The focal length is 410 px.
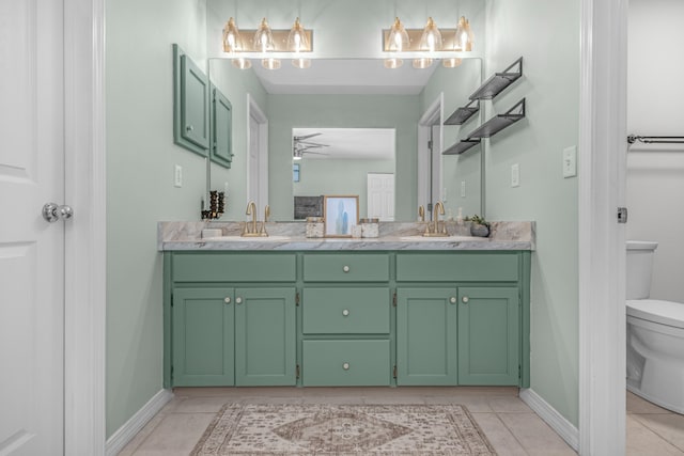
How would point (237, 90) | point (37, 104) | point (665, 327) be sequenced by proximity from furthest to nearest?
point (237, 90) > point (665, 327) > point (37, 104)

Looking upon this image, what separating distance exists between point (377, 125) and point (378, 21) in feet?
2.14

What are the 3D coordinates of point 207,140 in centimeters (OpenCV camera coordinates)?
(-81, -53, 249)

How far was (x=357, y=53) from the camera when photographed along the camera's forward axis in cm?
259

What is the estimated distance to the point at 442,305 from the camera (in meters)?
2.01

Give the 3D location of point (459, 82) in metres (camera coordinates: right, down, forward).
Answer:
(0.72, -0.90, 2.57)

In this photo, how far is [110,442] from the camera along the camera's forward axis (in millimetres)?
1568

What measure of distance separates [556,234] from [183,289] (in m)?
1.73

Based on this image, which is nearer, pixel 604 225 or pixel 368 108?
pixel 604 225

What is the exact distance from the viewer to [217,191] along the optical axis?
8.39 feet

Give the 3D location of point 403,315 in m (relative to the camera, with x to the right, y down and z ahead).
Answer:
(0.30, 0.43, 2.01)

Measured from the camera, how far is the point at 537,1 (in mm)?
1954

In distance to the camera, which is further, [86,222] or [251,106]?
[251,106]

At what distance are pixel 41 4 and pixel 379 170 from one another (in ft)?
5.77

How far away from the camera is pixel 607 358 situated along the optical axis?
1522 millimetres

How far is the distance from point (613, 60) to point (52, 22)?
198cm

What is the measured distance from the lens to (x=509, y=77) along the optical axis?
85.0 inches

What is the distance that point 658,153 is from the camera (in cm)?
248

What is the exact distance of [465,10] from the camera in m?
2.57

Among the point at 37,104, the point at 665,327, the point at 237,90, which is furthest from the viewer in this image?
the point at 237,90

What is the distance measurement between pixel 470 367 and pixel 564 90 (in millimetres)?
1318

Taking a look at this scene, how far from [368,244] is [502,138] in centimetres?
102

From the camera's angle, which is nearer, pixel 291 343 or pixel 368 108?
pixel 291 343
